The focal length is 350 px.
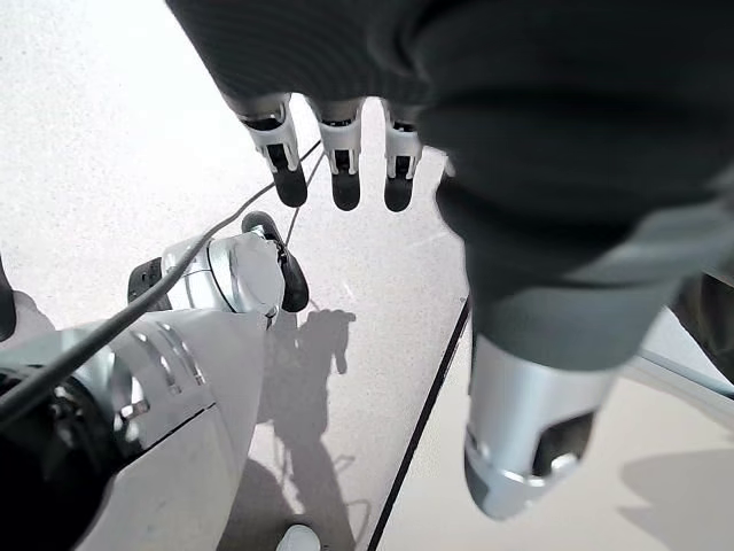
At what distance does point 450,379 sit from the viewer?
2.583 feet

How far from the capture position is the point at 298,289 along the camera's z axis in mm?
686

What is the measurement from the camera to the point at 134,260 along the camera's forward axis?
62.3 centimetres

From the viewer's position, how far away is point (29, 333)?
1.998 ft
